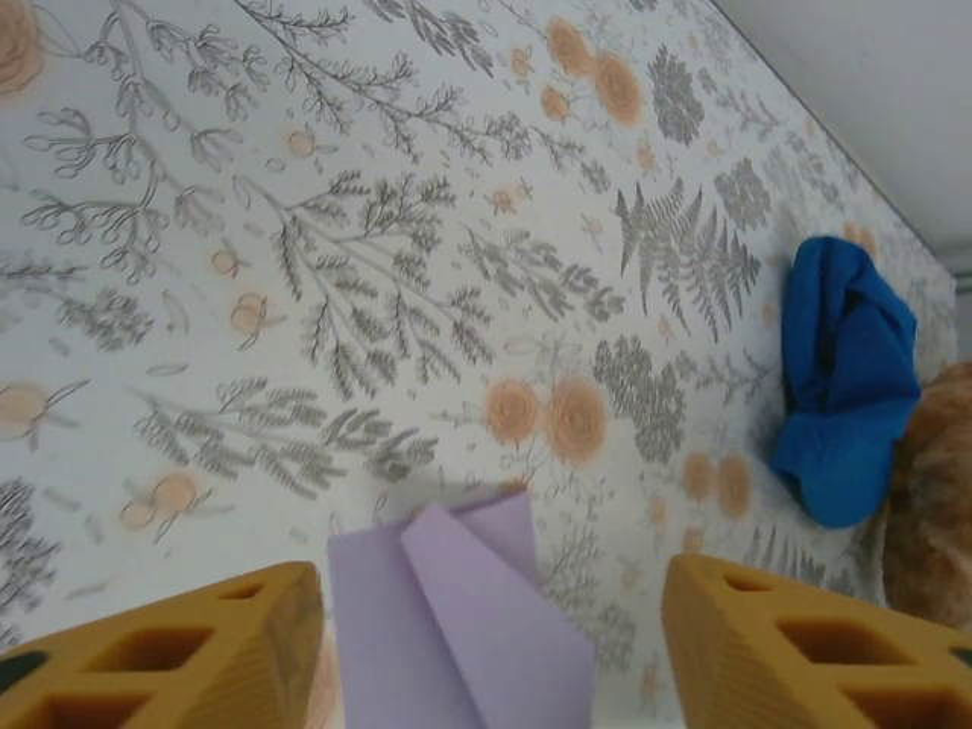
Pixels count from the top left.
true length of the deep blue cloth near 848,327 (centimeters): 19.7
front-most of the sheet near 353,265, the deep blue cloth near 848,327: sheet
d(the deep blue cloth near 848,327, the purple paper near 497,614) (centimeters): 31.9
